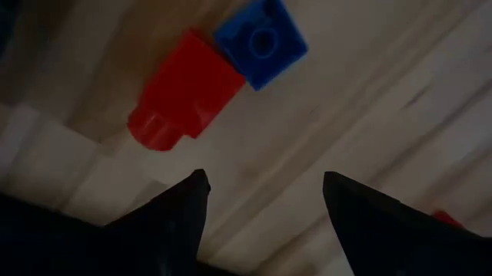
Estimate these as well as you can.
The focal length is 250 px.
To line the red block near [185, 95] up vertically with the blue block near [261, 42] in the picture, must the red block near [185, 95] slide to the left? No
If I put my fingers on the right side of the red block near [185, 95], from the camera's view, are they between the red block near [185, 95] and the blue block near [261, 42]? Yes
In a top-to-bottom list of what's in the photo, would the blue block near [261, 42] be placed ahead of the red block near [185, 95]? Yes
